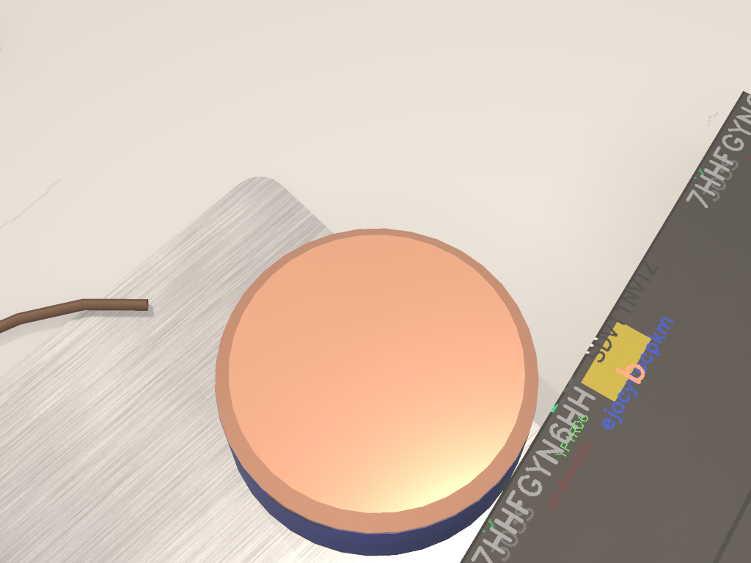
Along the camera's viewing axis, pixel (365, 368) is 12.6 inches out.
The range from the camera to the can located at (376, 390) is 12.5 inches.
Given pixel (17, 318) and pixel (354, 432), the farther one from the lens is pixel (17, 318).
Measured from the camera, pixel (268, 141) is 15.3 inches away.
